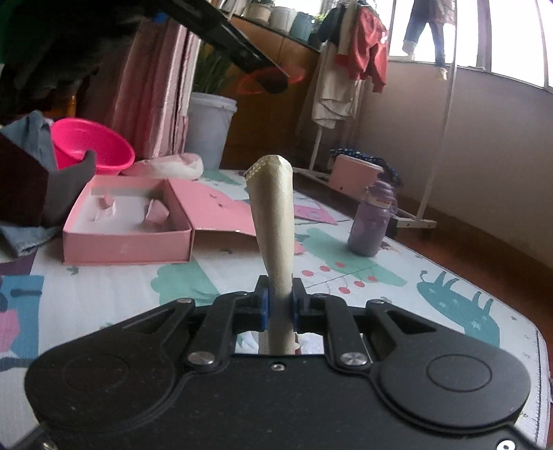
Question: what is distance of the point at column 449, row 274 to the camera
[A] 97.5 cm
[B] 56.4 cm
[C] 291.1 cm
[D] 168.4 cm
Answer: B

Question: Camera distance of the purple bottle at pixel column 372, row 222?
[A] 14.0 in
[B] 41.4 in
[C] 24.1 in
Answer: C

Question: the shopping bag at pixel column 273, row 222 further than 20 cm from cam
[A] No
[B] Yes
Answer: A

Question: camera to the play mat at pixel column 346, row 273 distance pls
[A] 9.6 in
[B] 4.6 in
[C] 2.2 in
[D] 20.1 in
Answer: D

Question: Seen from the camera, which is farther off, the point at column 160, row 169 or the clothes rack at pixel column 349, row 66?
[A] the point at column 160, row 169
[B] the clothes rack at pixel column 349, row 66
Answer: B

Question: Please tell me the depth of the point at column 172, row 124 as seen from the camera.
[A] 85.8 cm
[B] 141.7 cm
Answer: A

